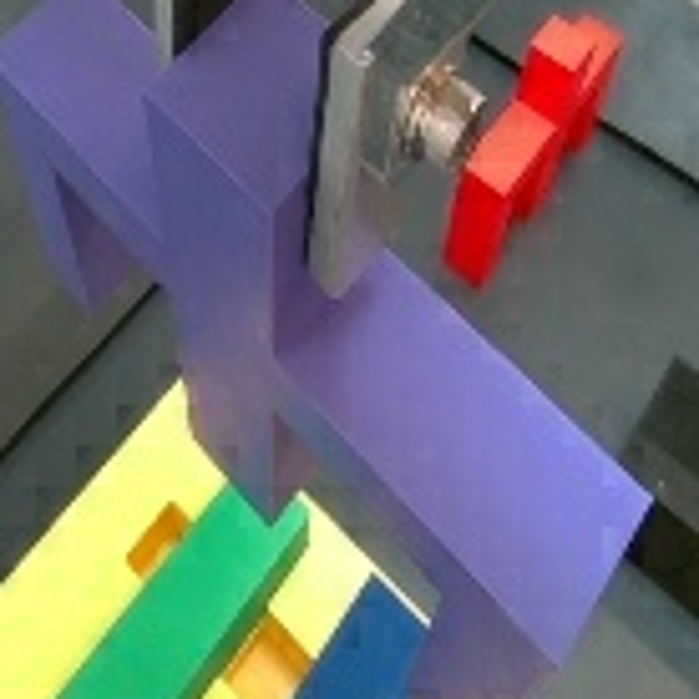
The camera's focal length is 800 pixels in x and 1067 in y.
From where the picture was taken, point (661, 17) is about 61 centimeters away.
From where the picture was taken, point (22, 73) is about 19 centimeters away.
From where the picture was taken, point (12, 362) is about 44 centimeters away.
From where the picture was taken, point (12, 417) is about 44 centimeters away.
From where the picture was taken, point (352, 483) is about 17 centimeters away.
